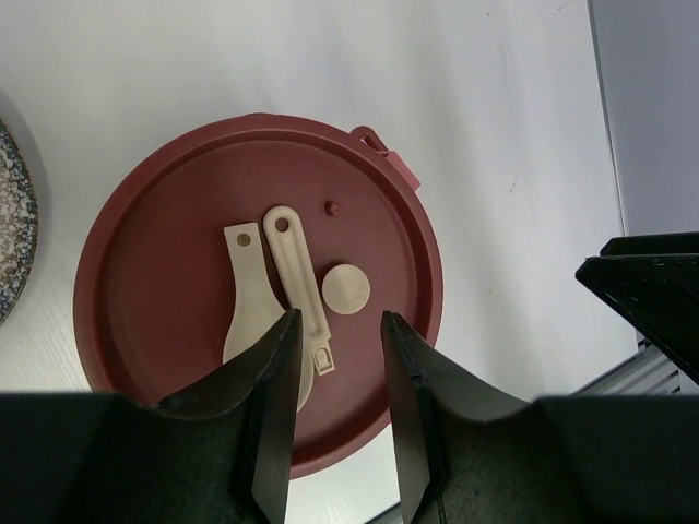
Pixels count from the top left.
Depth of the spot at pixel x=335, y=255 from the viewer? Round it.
I'd say 18 centimetres.

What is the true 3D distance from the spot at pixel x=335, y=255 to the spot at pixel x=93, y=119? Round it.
Looks like 27 centimetres.

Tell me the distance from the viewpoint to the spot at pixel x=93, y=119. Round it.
Around 33 centimetres.

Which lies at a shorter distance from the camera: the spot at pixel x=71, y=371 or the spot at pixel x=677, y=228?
Looks like the spot at pixel x=71, y=371.

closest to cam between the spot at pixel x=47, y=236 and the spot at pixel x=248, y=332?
the spot at pixel x=248, y=332

